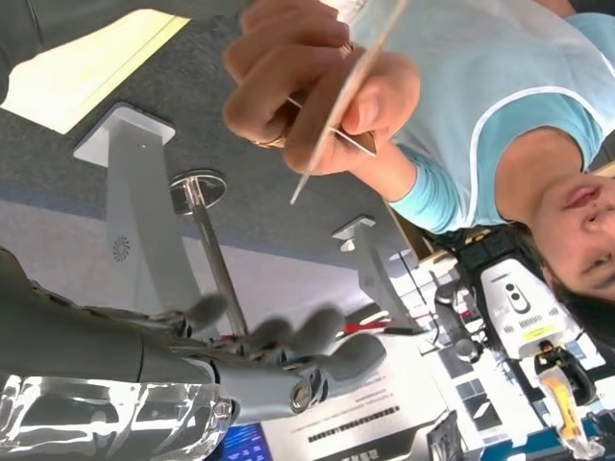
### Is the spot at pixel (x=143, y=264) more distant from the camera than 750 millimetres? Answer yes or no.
yes

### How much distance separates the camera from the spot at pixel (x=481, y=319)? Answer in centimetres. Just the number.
187.0

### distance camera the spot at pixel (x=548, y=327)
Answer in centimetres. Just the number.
167.2

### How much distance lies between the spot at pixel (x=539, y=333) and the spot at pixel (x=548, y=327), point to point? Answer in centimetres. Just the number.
4.1

